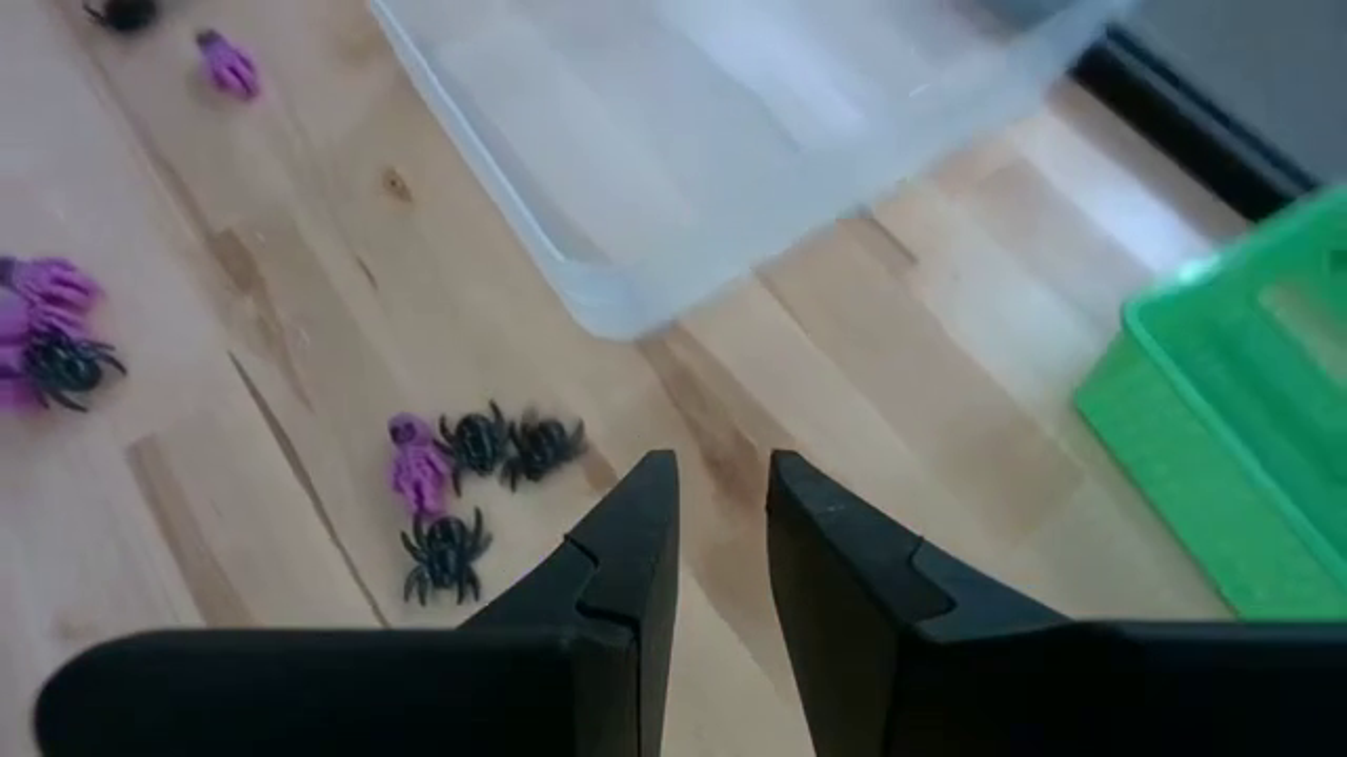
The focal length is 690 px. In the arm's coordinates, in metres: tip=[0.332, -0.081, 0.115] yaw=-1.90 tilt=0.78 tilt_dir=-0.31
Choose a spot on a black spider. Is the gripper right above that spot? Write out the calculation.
Black spider: at (474, 442)
Where the gripper would land: (705, 592)
Offset right in the image ≈ -0.078 m
Offset up in the image ≈ 0.048 m
Image right, in the arm's axes = (cos(yaw), sin(yaw)) = (cos(-1.90), sin(-1.90)) = (-0.323, -0.946)
Image up, in the arm's axes = (-sin(yaw), cos(yaw)) = (0.946, -0.323)
Move = offset right × image right + offset up × image up = -0.078 × (-0.323, -0.946) + 0.048 × (0.946, -0.323) = (0.071, 0.058) m
New position = tip + move = (0.332, -0.081) + (0.071, 0.058) = (0.403, -0.023) m
Length of the move = √(0.071² + 0.058²) = 0.092 m
Lined up (within 0.02 m)? 0.092 ≥ 0.02, so no
